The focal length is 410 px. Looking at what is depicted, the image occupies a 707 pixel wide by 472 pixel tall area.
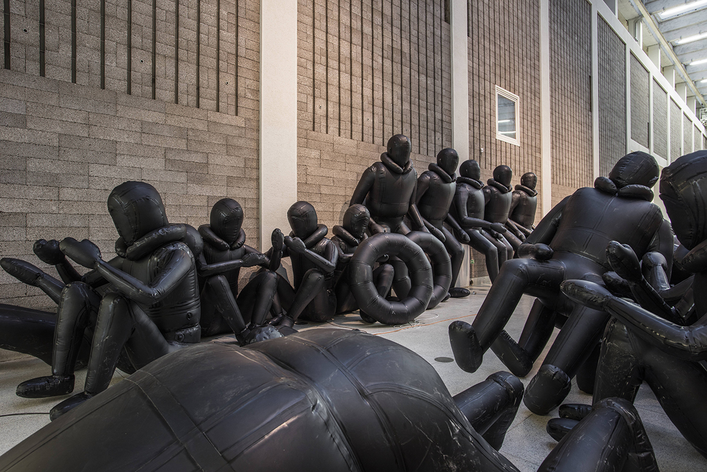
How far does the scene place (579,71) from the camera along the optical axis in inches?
507

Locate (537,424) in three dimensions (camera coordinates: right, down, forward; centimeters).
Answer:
(94, 96, 212)

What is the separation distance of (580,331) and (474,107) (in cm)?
752

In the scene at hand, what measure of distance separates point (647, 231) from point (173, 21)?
4.98 metres

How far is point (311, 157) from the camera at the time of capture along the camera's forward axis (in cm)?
590

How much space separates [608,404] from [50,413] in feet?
8.17

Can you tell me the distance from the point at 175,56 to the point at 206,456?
5023 millimetres

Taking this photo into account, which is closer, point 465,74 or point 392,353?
point 392,353

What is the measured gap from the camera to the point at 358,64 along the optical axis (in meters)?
6.54

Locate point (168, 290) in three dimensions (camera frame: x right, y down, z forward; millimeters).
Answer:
(-1030, 304, 2311)

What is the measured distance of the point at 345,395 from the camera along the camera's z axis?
70 centimetres

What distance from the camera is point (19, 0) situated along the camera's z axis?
12.2 ft

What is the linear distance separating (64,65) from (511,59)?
9433 millimetres

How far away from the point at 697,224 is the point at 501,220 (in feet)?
21.6

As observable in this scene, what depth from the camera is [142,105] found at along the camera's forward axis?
438cm

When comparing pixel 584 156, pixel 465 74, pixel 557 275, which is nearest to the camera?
pixel 557 275

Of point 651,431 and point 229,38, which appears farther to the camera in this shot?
point 229,38

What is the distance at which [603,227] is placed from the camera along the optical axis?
2654 mm

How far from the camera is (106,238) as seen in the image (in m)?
4.11

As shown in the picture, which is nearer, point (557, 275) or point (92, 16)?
point (557, 275)

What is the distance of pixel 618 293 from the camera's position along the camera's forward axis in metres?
1.96

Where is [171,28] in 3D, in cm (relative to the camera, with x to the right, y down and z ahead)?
(-203, -231, 463)

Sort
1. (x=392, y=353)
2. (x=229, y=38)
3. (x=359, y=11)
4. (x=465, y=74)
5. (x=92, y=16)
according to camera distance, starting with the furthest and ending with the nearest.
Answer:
1. (x=465, y=74)
2. (x=359, y=11)
3. (x=229, y=38)
4. (x=92, y=16)
5. (x=392, y=353)
